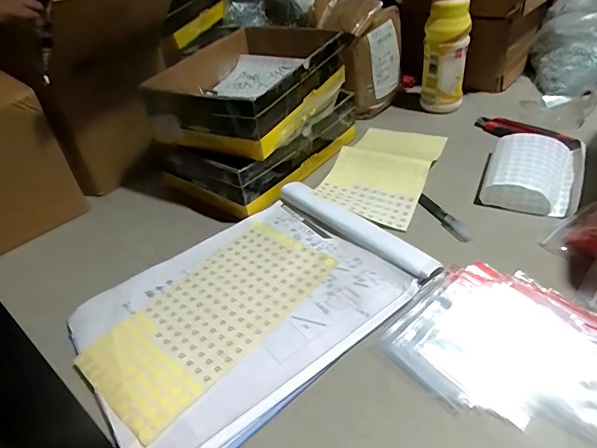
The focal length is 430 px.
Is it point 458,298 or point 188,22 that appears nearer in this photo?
point 458,298

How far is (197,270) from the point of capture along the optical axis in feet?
1.528

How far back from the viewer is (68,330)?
1.371ft

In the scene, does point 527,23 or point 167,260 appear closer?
point 167,260

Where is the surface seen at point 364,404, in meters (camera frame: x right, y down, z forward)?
(0.053, 0.146, 0.347)

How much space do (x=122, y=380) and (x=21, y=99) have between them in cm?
33.7

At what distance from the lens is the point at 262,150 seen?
49.9 centimetres

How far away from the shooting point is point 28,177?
21.24 inches

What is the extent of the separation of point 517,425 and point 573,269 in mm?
180

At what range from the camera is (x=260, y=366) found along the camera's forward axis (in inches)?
14.40

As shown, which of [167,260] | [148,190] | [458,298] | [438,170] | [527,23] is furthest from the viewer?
[527,23]

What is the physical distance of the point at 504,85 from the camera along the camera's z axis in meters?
0.730

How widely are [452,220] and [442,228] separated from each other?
0.014 meters

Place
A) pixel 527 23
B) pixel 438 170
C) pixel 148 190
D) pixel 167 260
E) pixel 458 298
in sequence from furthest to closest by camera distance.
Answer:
pixel 527 23
pixel 148 190
pixel 438 170
pixel 167 260
pixel 458 298

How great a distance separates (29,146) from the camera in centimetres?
50.1

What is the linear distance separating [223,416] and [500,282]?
0.272 m

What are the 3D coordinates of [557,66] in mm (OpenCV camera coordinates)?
(418, -255, 694)

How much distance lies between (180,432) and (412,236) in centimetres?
30.7

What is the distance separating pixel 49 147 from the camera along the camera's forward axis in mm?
511

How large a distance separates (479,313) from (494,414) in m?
0.088

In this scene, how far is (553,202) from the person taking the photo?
1.627 feet

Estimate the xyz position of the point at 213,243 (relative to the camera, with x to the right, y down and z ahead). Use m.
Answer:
(-0.099, 0.022, 0.500)

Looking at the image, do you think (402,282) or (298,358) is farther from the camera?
(402,282)
